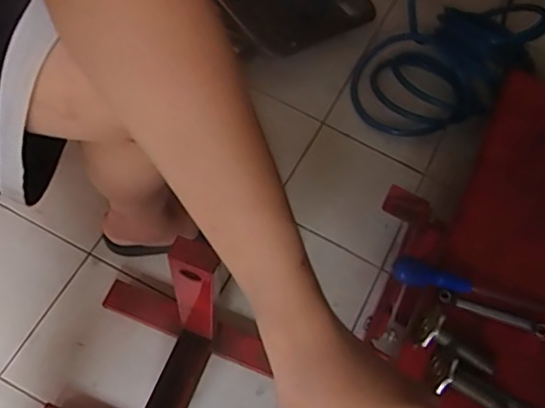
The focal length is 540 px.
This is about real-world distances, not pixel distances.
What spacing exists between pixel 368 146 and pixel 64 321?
55.6cm

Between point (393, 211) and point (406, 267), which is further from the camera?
point (393, 211)

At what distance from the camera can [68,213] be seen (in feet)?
2.704

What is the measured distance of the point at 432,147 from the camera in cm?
90.8

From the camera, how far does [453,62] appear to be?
0.928m

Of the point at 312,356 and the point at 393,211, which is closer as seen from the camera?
the point at 312,356

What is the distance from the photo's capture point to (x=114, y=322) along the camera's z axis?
77.0cm

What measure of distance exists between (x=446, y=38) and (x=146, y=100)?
0.757 metres

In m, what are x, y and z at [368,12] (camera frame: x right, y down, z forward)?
(0.180, -0.360, 1.010)

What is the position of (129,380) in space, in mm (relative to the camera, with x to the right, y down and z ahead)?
(-192, 238, 734)

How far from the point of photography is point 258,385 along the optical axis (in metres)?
0.752

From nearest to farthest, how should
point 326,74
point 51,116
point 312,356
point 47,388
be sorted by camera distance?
point 312,356 < point 51,116 < point 47,388 < point 326,74

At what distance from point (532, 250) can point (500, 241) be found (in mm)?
40

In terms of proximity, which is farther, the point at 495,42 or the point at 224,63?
the point at 495,42

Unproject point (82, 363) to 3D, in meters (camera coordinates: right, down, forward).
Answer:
(-0.258, 0.217, 0.741)

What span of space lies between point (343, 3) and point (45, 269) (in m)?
0.714

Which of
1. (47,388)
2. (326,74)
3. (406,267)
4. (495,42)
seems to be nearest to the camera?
(406,267)

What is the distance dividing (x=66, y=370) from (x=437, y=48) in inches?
30.60

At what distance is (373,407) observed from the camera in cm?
26.0

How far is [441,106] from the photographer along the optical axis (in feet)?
2.876

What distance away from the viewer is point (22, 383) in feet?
2.376

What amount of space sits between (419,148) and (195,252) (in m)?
0.576

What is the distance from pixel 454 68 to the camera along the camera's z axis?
93.5 centimetres
